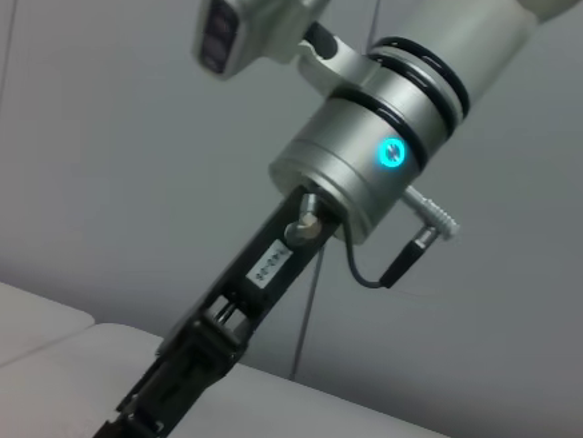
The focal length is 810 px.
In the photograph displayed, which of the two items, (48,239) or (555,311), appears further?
(48,239)

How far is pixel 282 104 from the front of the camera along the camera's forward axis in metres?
0.795

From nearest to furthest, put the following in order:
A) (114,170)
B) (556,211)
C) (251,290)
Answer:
(251,290)
(556,211)
(114,170)

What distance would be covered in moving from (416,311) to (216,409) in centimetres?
21.4

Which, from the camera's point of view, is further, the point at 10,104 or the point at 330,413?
the point at 10,104

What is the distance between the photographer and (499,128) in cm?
74.0

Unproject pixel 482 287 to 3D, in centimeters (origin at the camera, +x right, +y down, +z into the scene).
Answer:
(17.3, 6.2, 75.6)

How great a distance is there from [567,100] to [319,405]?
1.131ft

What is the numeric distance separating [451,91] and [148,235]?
0.494 m

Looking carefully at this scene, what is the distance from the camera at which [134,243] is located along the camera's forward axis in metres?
0.855

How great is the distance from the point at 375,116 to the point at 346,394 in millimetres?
450

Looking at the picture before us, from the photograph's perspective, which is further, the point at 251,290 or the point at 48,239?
the point at 48,239

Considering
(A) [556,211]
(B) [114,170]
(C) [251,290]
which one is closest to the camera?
(C) [251,290]

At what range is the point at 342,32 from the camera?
0.771m

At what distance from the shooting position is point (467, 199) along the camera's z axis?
754mm

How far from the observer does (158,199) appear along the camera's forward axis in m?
0.843

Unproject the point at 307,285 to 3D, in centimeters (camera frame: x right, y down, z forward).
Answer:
(1.6, 6.5, 80.6)

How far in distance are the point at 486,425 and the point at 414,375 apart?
75 mm

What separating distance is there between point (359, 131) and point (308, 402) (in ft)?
1.302

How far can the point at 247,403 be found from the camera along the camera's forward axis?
71.0cm

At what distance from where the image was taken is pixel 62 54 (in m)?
0.854

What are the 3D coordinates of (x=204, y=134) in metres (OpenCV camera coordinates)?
(-0.088, -0.086, 0.820)

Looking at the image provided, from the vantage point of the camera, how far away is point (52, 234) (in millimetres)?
881
